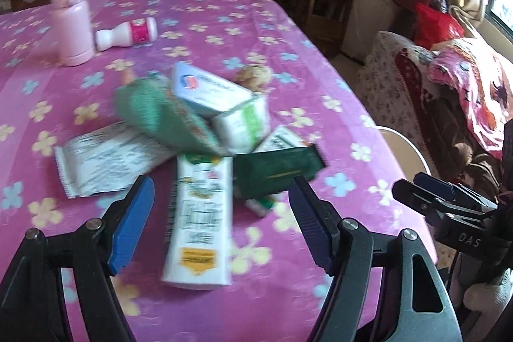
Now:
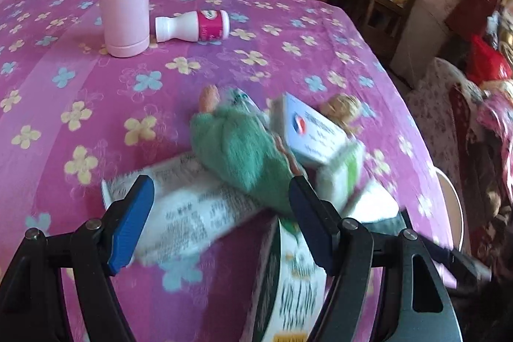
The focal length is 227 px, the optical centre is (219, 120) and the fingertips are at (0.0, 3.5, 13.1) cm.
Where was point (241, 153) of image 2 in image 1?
[141, 103]
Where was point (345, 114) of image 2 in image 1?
[251, 78]
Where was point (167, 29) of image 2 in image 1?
[107, 39]
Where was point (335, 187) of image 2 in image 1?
[230, 128]
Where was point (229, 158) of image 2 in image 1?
[134, 109]
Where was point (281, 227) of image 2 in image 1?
[180, 158]
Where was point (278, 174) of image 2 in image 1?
[168, 115]
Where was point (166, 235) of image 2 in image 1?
[97, 172]
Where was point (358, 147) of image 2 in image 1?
[259, 99]
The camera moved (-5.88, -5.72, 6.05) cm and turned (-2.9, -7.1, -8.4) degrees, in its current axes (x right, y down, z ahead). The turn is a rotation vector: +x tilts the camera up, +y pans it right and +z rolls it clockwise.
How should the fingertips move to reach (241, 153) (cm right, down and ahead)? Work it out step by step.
Same point in image 1: (141, 103)
Lens distortion: small
Without the rotation = (141, 103) rotated by (2.9, 7.1, 8.4) degrees = (175, 83)
Disparity in y = 83 - 153 = -70 px
Pixels from centre = 83 - 120 = -37 px
Depth = (focal length * move down - pixels from centre * move ahead) / disparity = (227 * (-5.72) - (-37) * 6.05) / (-70) = (-1298.44 - (-223.85)) / (-70) = -1074.59 / (-70) = 15.4 cm
Right of the camera = (x - centre x) * depth / focal length = (241 - 219) * 15.4 / 227 = 1.5 cm
Down from the camera = (y - centre y) * depth / focal length = (153 - 120) * 15.4 / 227 = 2.2 cm
Offset = (right, down, depth) - fingertips = (1.5, 2.2, 15.4) - (0.0, 3.5, 13.1) = (1.5, -1.3, 2.3) cm
If I closed now, would that point be between the fingertips? no
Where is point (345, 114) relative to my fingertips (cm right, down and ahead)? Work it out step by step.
Same point in image 1: (251, 78)
Lens distortion: too large to triangulate
Estimated depth ~ 24.2 cm
Right of the camera ~ 15.1 cm
Down from the camera ~ -0.7 cm
Offset = (right, down, depth) - fingertips = (15.1, -0.7, 24.2) - (0.0, 3.5, 13.1) = (15.1, -4.2, 11.1) cm
If I closed now, would that point be between the fingertips? no
